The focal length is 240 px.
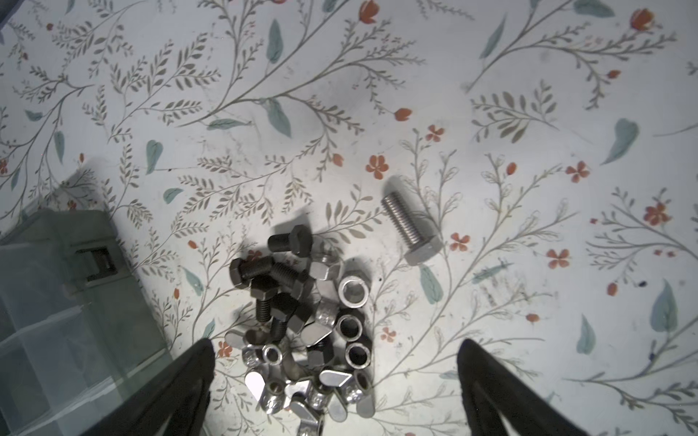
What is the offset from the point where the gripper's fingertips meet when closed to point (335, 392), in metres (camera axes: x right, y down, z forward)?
(0.000, 0.086, 0.104)

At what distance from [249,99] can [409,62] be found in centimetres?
12.9

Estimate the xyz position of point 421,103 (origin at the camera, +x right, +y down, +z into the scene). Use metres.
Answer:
(0.062, -0.074, 0.177)

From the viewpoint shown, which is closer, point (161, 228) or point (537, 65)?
point (537, 65)

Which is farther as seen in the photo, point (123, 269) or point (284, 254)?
point (123, 269)

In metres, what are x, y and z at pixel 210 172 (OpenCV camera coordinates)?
(-0.113, -0.034, 0.219)

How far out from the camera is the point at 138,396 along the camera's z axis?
61mm

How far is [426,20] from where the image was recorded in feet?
0.56

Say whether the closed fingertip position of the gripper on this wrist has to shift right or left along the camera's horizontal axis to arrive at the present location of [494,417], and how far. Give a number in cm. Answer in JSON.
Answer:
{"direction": "right", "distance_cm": 5.4}

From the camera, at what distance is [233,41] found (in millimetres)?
205

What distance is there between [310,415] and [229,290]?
0.390 feet

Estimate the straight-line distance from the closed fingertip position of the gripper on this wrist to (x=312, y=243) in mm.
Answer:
111

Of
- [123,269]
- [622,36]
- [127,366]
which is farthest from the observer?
[123,269]

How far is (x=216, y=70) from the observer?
0.690 feet

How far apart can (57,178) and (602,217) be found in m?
0.48

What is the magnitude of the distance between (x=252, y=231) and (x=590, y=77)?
10.25 inches

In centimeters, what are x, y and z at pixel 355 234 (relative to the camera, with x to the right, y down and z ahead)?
(1.5, 1.6, 19.5)

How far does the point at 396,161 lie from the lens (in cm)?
18.4

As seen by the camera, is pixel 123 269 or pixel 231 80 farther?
pixel 123 269

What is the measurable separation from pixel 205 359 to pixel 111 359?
0.610 feet

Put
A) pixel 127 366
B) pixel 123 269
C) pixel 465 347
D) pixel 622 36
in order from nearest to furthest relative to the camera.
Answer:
pixel 465 347, pixel 622 36, pixel 127 366, pixel 123 269

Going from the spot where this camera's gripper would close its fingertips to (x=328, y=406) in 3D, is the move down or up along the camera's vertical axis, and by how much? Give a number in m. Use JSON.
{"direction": "down", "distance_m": 0.096}

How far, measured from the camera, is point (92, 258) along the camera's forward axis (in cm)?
21.4

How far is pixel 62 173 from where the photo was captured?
0.26m

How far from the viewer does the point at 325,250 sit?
0.662 feet

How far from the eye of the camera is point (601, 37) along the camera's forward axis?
152 mm

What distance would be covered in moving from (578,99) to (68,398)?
17.48 inches
